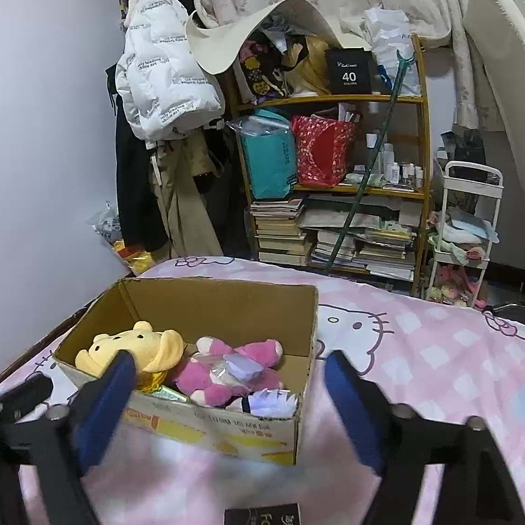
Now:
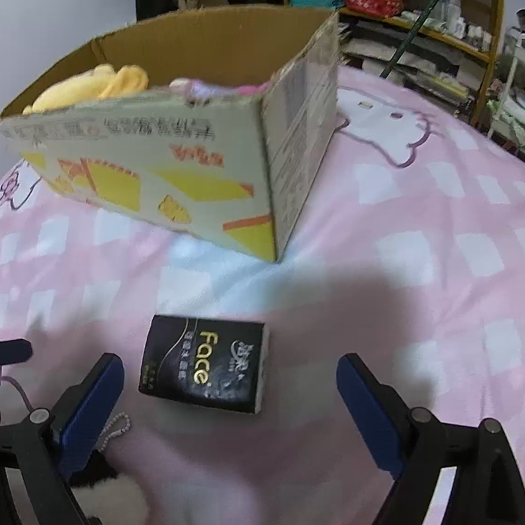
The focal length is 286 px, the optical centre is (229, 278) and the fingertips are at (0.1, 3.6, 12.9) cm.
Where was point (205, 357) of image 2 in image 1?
out of view
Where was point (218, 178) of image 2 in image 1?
[266, 440]
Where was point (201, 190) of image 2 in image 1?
[252, 443]
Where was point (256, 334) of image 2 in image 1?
[294, 509]
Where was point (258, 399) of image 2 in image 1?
out of view
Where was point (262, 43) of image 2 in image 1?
[265, 309]
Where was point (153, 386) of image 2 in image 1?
out of view
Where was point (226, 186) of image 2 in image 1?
[269, 442]
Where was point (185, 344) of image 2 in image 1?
[252, 523]
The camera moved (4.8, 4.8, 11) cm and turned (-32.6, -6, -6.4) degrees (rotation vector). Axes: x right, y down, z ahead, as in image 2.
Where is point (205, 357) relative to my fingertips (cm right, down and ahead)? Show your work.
Match in image 1: out of view, so can't triangulate
Depth by eye ≈ 13.8 cm
Right of the camera = (x - centre x) · depth / focal length = (205 - 229) · 13.8 / 286 = -1.2 cm
Down from the camera = (y - centre y) · depth / focal length = (357 - 278) · 13.8 / 286 = 3.8 cm
From the fingertips = (right, down, depth) - fingertips = (-1.2, 3.8, 13.8) - (0.1, 3.6, 12.9) = (-1.3, 0.2, 0.9) cm
Is that point where the fingertips would close? maybe
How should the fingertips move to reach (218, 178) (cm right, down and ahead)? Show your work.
Match in image 1: (266, 440)
Lens distortion: too large to triangulate
Depth by eye ≈ 11.7 cm
Right of the camera ≈ -0.5 cm
Down from the camera ≈ -4.3 cm
From the fingertips = (right, down, depth) - fingertips = (-0.5, -4.3, 11.7) - (0.1, 3.6, 12.9) = (-0.6, -7.9, -1.2) cm
Is that point where the fingertips would close? no
